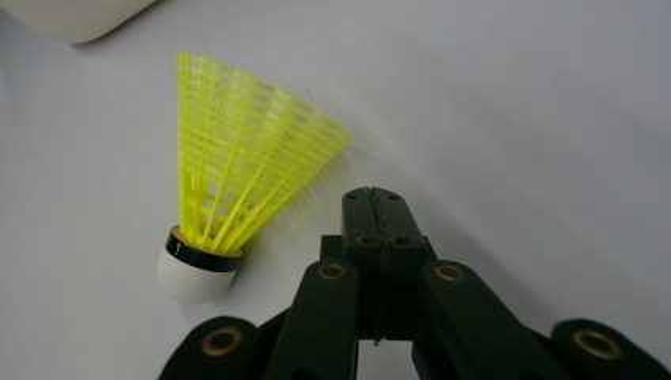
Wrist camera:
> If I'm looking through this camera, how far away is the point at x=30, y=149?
The camera is 191 millimeters from the point at x=30, y=149.
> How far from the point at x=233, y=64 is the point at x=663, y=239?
approx 192 millimeters
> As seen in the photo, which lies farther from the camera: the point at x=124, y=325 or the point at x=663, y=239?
The more distant is the point at x=124, y=325.
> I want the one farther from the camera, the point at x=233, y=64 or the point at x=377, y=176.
That would be the point at x=233, y=64.
